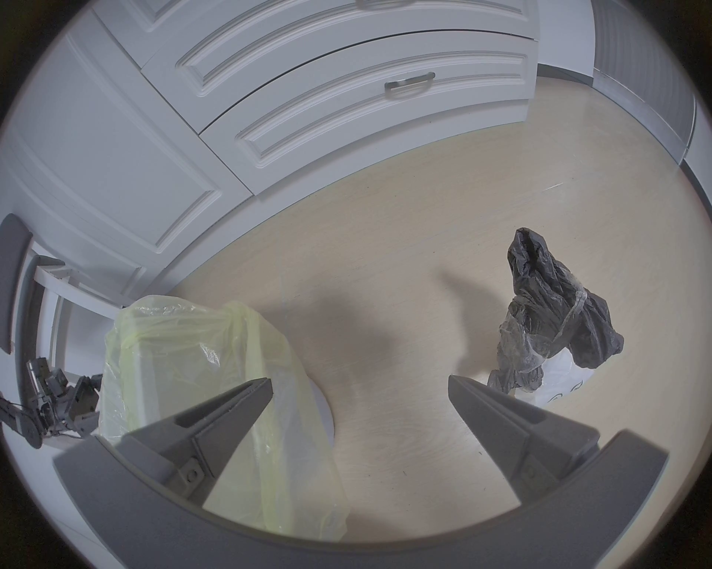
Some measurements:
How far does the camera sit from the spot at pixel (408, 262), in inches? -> Somewhere near 12in.
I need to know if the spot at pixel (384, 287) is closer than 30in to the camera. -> yep
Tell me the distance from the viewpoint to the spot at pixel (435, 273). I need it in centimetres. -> Roughly 28cm.
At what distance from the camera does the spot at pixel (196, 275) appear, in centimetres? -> Looks like 51cm.
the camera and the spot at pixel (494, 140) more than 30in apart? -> nope
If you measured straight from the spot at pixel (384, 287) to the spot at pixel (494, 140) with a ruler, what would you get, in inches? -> Roughly 19in.
